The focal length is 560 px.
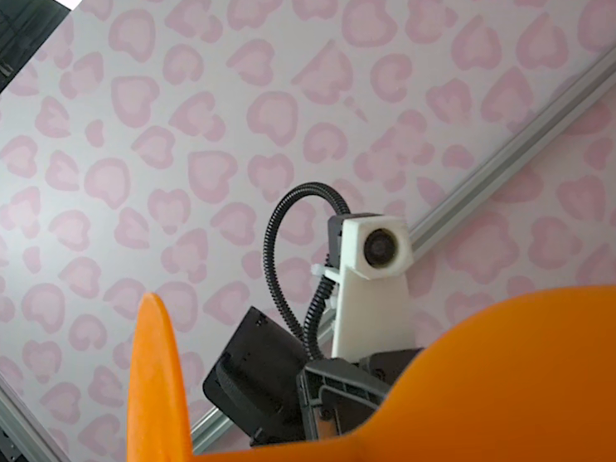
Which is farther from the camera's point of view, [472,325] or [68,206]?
[68,206]

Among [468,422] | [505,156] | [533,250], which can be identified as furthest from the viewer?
[533,250]

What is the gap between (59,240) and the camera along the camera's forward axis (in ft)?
2.535

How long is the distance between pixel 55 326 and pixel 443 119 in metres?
0.613

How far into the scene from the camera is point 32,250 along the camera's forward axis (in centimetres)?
77.2

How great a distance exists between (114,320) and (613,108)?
0.706 m

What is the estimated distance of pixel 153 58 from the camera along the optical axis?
749mm

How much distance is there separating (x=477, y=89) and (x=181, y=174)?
0.402 m

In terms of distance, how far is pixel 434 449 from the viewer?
140mm

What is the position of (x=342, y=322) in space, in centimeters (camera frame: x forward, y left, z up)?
(34.2, -1.6, -4.9)

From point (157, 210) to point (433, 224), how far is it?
370 mm

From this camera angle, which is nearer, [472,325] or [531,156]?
[472,325]

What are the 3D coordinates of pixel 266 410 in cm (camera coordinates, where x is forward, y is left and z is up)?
(39.1, 3.3, -11.4)

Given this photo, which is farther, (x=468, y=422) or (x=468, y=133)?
(x=468, y=133)

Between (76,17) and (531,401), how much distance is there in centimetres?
77.4

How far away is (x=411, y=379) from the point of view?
0.497 feet

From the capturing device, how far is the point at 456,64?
30.29 inches

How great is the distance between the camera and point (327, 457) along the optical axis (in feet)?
0.447

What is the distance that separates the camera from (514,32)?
0.766m

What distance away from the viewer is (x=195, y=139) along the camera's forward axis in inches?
30.22

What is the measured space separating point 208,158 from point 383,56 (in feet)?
0.870

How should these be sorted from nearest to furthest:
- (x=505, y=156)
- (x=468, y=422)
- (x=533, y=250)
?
(x=468, y=422), (x=505, y=156), (x=533, y=250)

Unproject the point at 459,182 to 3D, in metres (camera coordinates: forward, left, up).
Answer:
(0.787, -0.186, 0.063)
